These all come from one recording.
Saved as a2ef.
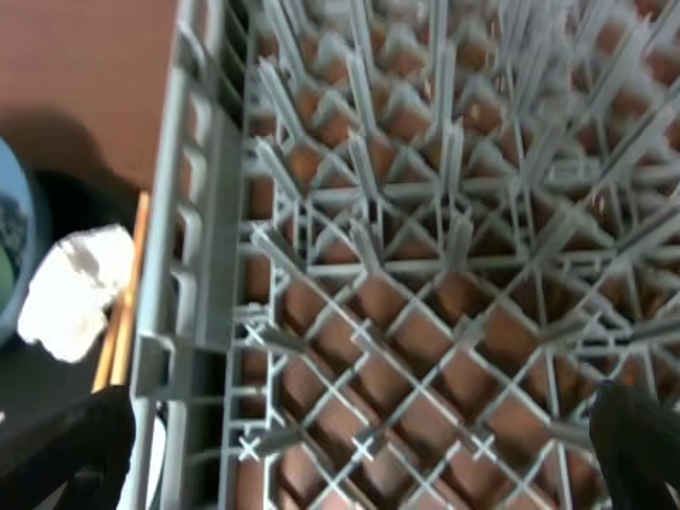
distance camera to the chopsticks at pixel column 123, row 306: 0.333 m
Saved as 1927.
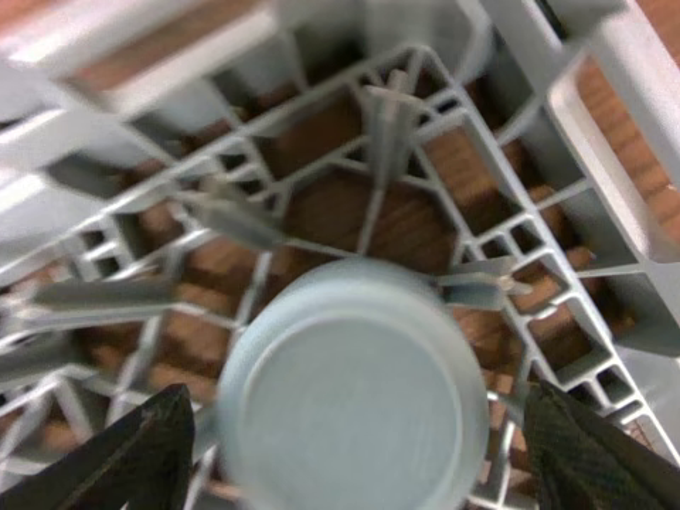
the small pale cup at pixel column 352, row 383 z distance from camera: 0.092 m
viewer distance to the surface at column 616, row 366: 0.175 m
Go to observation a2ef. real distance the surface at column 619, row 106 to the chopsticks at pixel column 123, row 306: 0.383 m
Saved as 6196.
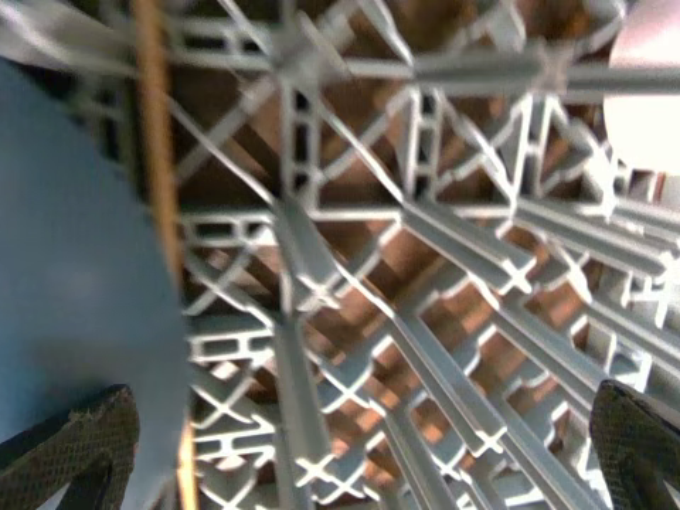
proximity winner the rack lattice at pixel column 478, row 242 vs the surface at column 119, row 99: The rack lattice at pixel column 478, row 242
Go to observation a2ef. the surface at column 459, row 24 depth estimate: 0.353 m
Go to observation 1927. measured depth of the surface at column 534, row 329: 0.194 m
